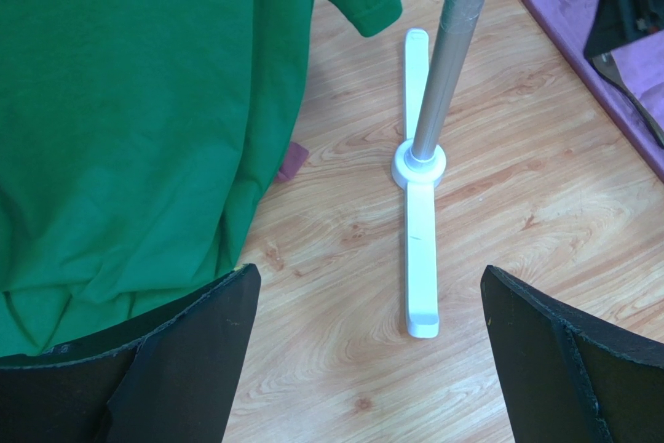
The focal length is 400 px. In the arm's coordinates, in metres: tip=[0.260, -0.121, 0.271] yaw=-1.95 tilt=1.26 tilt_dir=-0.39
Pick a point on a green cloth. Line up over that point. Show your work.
Green cloth: pixel (138, 94)
Going straight down, the gripper lands at: (361, 343)
Gap right in the image ≈ -0.162 m
Gap up in the image ≈ 0.147 m
Image right, in the arm's axes = (cos(yaw), sin(yaw)) = (cos(-1.95), sin(-1.95)) = (-0.370, -0.929)
Image up, in the arm's axes = (-sin(yaw), cos(yaw)) = (0.929, -0.370)
Move = gap right * image right + gap up * image up = -0.162 * (-0.370, -0.929) + 0.147 * (0.929, -0.370) = (0.197, 0.096) m
Target = tip + move = (0.260, -0.121) + (0.197, 0.096) = (0.457, -0.025) m
Length of the move = sqrt(0.197^2 + 0.096^2) = 0.219 m
Already lined up (within 0.02 m)? 0.219 >= 0.02, so no
